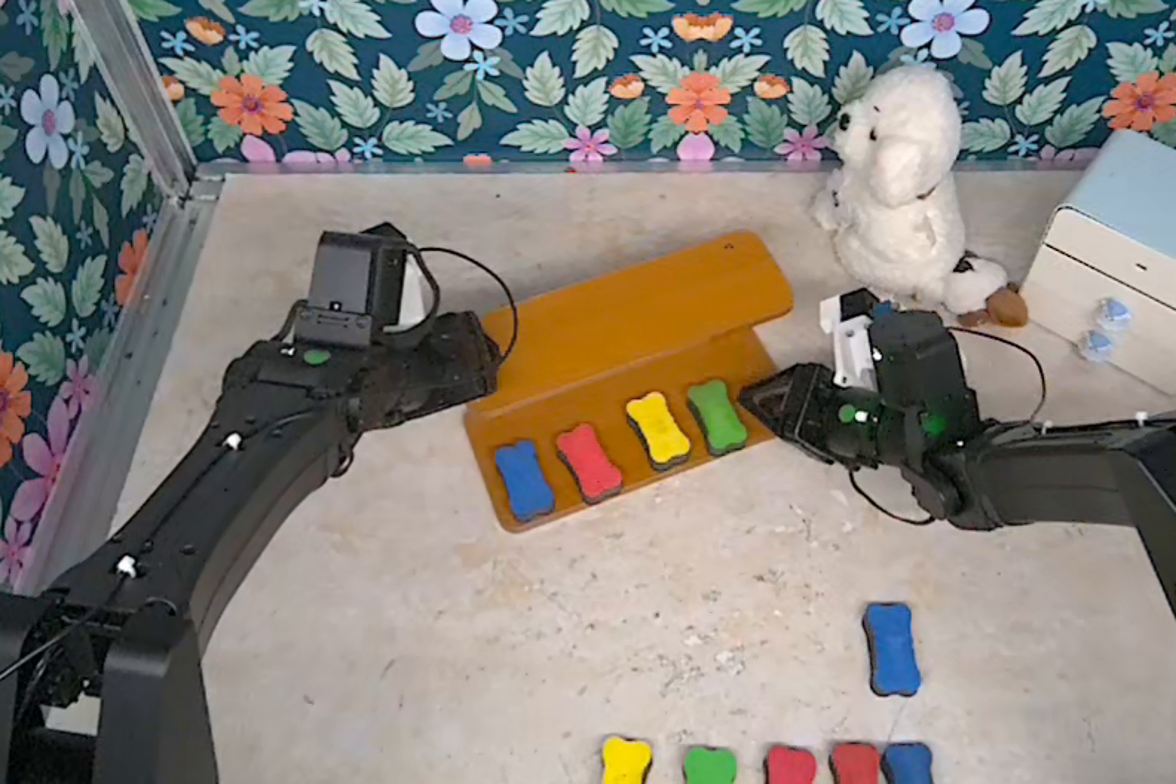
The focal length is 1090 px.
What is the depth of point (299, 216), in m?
1.196
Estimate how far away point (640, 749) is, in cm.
82.2
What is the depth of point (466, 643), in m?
0.896
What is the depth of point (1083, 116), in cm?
121.9
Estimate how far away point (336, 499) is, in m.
0.969
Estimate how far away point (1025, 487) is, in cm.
69.7
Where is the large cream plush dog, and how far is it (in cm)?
(894, 196), 99.0 cm
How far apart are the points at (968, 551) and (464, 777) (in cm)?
45.8
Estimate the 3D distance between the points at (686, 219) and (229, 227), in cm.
50.4
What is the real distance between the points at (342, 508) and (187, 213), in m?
0.450
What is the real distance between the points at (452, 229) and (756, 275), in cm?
38.7
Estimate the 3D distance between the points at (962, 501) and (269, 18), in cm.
81.8
